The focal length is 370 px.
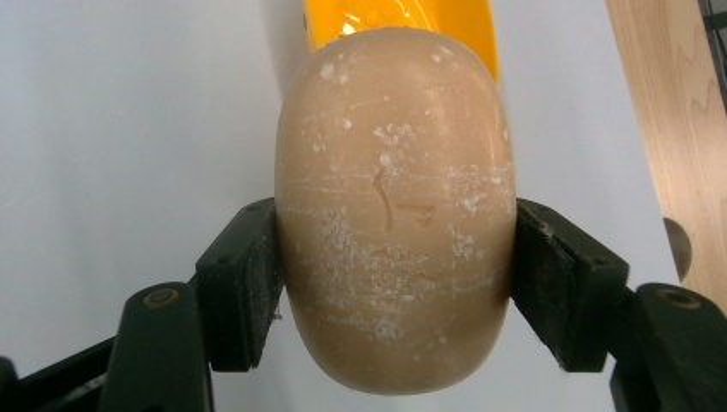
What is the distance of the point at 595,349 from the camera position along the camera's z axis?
0.233ft

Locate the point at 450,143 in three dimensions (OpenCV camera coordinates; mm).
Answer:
(17, -12, 74)

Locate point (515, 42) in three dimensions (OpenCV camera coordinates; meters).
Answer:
(0.087, -0.094, 0.213)

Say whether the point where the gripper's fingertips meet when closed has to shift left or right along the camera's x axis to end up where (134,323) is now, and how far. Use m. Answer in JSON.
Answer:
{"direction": "left", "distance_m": 0.046}

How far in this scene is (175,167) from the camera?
175 mm

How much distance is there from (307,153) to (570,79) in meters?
0.205

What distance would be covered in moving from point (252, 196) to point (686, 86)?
30.1cm

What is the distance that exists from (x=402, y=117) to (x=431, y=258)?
2.9 centimetres

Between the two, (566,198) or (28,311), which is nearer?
(28,311)

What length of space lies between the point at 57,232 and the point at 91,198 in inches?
0.80

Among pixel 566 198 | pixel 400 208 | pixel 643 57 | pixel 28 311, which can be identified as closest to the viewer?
pixel 400 208

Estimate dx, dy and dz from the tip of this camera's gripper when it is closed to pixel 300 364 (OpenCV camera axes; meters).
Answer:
(-0.039, 0.071, 0.070)

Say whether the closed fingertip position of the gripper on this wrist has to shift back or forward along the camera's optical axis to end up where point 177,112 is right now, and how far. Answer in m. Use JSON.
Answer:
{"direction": "forward", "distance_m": 0.064}

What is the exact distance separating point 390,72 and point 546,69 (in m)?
0.183

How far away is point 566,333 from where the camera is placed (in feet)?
0.236

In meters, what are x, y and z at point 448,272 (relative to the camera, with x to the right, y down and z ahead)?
(0.018, 0.014, 0.078)

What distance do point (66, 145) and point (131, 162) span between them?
28mm

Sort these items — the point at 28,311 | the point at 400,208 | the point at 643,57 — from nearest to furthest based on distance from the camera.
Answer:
the point at 400,208 → the point at 28,311 → the point at 643,57

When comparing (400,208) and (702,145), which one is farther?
(702,145)

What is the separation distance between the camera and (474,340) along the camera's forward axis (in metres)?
0.083

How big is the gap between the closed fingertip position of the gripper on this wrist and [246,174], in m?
0.097

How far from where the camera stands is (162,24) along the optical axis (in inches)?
6.97

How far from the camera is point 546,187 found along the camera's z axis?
21.3 cm

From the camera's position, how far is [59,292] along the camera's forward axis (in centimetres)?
16.3

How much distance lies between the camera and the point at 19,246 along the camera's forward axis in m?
0.161

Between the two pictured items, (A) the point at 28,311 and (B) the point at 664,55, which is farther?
(B) the point at 664,55

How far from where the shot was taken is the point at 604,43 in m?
0.225
